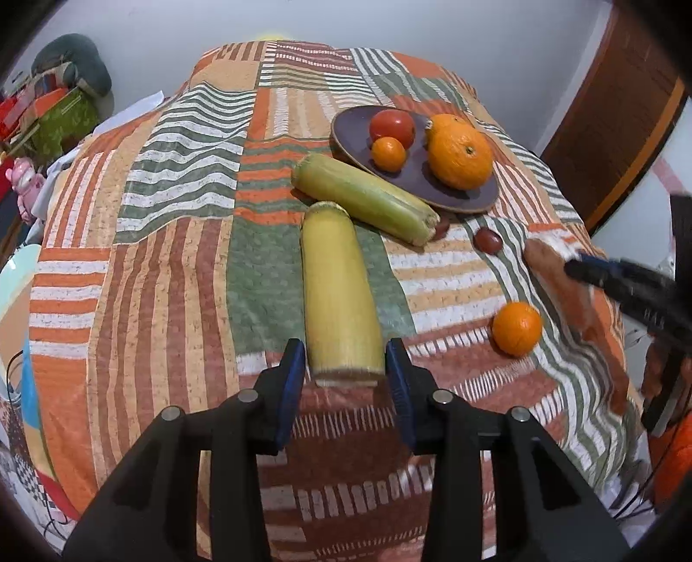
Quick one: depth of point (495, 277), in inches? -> Around 7.7 in.
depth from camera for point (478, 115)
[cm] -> Around 45.0 cm.
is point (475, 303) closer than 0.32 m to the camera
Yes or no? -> Yes.
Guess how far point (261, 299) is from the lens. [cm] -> Around 14.4 cm.
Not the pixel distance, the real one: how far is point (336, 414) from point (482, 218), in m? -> Around 0.224 m.
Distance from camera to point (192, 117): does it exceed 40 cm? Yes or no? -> No.
